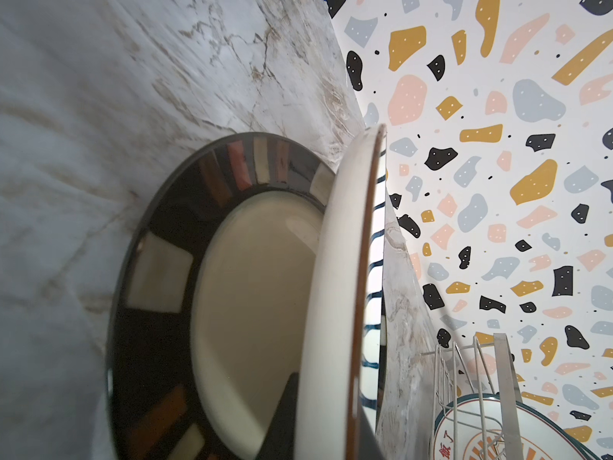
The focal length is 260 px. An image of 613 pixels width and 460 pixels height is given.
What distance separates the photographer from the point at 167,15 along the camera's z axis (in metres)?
0.154

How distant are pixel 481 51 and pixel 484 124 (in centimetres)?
8.2

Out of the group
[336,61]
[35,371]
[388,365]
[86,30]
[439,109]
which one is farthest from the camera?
[439,109]

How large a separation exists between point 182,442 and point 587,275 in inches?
20.89

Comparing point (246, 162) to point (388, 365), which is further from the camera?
point (388, 365)

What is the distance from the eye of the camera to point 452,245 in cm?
43.3

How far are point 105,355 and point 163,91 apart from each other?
0.401 feet

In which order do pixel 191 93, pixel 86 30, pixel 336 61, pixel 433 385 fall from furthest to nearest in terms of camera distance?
pixel 433 385 → pixel 336 61 → pixel 191 93 → pixel 86 30

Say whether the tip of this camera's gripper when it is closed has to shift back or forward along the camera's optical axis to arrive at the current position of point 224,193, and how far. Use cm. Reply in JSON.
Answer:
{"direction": "forward", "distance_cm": 4.3}

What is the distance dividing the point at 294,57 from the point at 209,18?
3.76 inches

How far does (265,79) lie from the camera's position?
214 mm

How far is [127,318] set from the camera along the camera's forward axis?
0.088m

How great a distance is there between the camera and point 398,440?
0.270m

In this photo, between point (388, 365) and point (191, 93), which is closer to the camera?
point (191, 93)

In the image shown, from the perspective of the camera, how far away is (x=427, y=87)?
35.7 centimetres

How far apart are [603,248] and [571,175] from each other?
0.113 m

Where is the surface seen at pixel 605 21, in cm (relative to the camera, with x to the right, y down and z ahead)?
(30.9, -20.2, 26.0)

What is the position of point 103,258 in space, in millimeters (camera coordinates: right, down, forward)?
(-82, 11, 107)

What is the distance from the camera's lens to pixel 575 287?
37.1 cm

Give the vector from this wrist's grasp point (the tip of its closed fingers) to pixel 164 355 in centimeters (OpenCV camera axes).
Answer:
(-5.9, -0.9, 0.7)

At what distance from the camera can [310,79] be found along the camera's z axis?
0.897 ft

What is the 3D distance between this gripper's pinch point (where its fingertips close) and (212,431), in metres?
0.057

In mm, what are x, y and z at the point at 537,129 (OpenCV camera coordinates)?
(295, -120, 320)

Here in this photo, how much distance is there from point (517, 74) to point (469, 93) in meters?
0.051

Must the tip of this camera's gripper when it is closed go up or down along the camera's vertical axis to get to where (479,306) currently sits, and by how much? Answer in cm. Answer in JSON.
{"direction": "down", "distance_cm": 7.8}

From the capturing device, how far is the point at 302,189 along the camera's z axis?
0.634 ft
